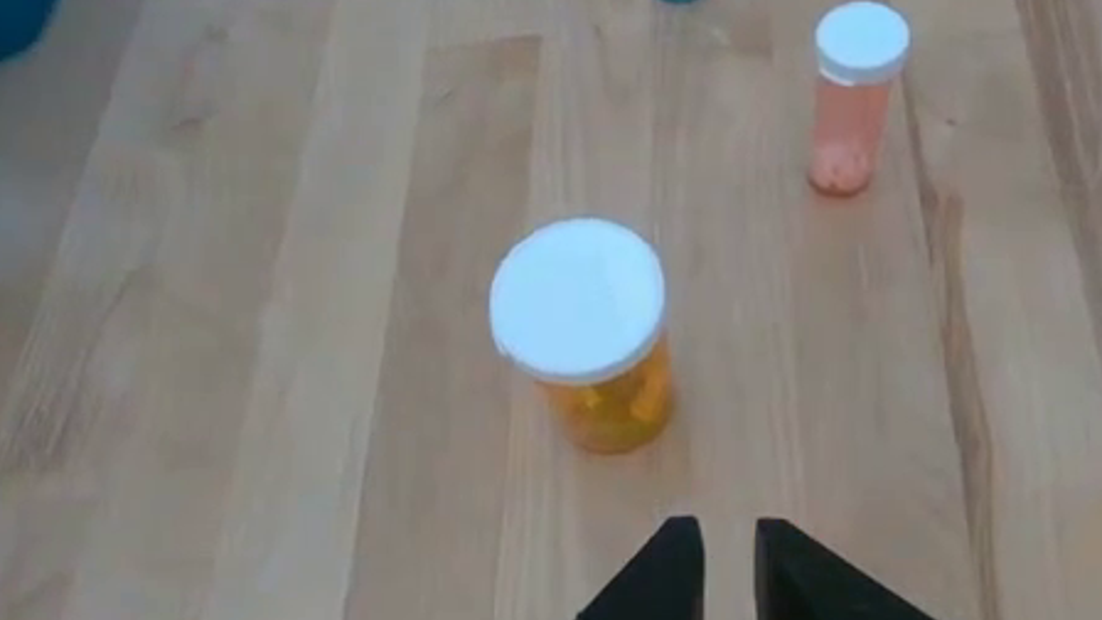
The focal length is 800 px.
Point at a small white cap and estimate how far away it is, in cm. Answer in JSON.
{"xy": [579, 279], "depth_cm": 20.0}
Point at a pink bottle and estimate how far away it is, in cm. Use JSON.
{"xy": [862, 30], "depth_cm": 22.8}
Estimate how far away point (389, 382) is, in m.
0.270
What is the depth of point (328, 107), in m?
0.322
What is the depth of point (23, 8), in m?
0.347
